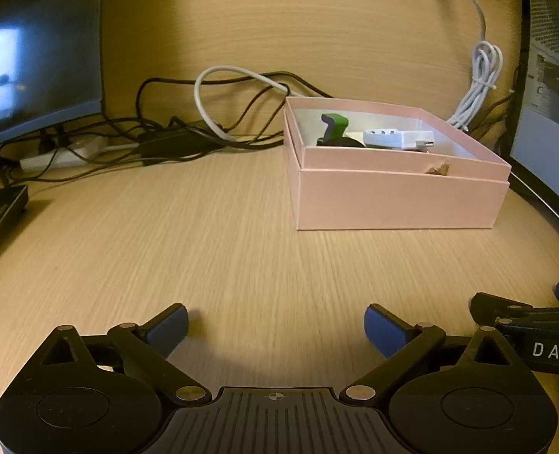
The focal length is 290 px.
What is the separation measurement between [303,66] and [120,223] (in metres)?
0.308

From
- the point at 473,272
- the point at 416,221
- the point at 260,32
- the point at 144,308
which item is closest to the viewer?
the point at 144,308

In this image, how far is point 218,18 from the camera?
1.031 ft

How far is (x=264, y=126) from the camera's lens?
0.408m

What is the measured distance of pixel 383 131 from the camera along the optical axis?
0.291 m

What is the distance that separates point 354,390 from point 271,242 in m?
0.163

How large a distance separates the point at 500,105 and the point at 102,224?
1.869 feet

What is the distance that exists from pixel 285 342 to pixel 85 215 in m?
0.240

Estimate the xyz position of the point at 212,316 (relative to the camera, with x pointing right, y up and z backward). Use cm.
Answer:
(-4.0, -5.3, -16.3)

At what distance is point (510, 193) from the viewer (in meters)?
0.307

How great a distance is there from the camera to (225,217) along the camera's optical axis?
0.246 metres

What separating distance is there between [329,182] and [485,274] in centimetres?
14.8

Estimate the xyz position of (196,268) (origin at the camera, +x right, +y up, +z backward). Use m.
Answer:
(-0.058, -0.028, -0.195)

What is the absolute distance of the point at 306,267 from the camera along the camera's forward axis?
197mm

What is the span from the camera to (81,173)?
324mm

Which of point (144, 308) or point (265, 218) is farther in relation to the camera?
point (265, 218)

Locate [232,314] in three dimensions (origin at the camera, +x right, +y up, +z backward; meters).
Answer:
(-0.028, -0.052, -0.165)

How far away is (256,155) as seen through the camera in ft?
1.157

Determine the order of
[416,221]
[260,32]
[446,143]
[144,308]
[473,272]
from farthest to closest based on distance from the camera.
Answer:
[260,32] > [446,143] > [416,221] > [473,272] > [144,308]

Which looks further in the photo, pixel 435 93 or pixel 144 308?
pixel 435 93

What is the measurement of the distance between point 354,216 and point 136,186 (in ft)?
0.771

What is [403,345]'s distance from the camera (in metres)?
0.099
